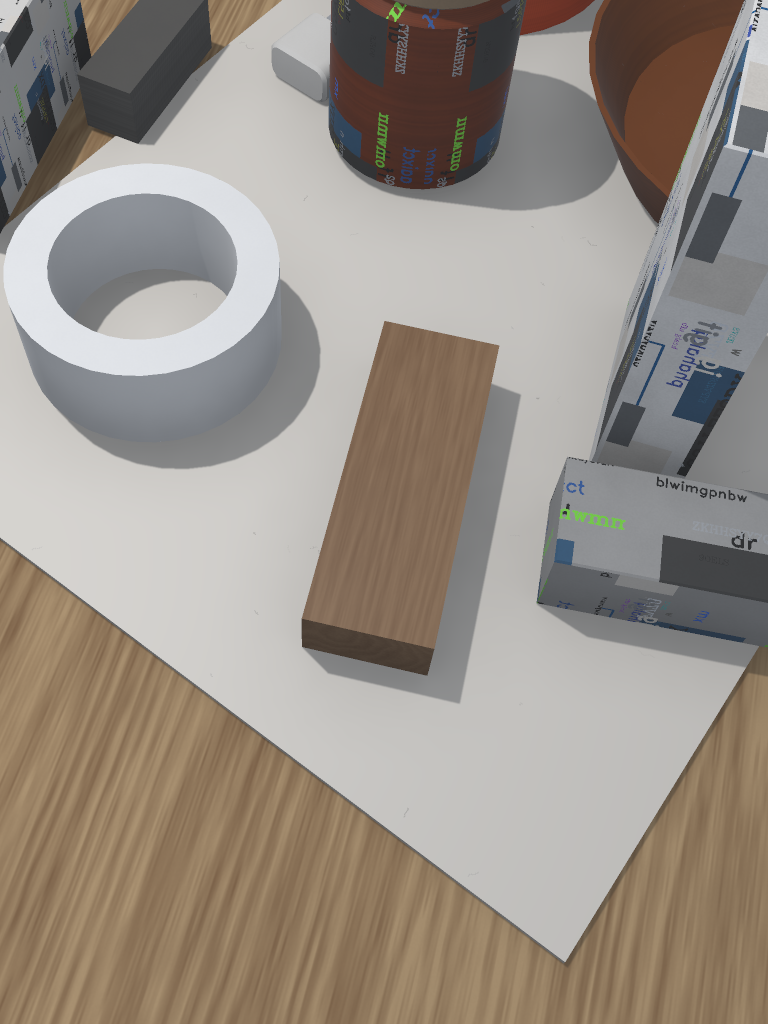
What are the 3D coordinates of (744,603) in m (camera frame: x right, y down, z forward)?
(0.133, 0.034, 0.430)

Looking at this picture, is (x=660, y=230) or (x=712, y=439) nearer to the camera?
(x=660, y=230)

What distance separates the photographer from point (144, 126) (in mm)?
567

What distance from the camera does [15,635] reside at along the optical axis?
446 millimetres

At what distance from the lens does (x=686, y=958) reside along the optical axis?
15.92 inches

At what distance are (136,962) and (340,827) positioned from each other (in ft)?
0.270

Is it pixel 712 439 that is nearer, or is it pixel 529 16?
pixel 712 439

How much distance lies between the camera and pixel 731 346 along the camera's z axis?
397 mm

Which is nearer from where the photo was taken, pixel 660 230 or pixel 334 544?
pixel 334 544

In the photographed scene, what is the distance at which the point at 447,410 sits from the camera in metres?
0.471

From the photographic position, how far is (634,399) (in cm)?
43.6

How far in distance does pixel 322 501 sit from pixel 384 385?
2.12 inches

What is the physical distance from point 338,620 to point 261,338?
125 millimetres

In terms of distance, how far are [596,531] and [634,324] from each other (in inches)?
3.46

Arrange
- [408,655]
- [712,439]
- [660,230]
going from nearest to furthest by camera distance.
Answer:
[408,655]
[660,230]
[712,439]

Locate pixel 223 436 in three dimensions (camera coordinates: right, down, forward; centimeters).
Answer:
(-6.8, -3.2, 49.1)

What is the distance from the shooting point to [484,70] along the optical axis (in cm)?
50.4

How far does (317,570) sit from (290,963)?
0.137 m

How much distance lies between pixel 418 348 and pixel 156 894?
0.773 ft

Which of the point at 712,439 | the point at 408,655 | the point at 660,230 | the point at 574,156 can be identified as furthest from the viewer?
the point at 574,156

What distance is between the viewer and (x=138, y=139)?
0.566 m

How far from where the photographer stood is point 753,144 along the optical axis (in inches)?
12.92

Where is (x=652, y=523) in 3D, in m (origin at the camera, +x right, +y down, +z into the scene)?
(0.101, 0.004, 0.439)
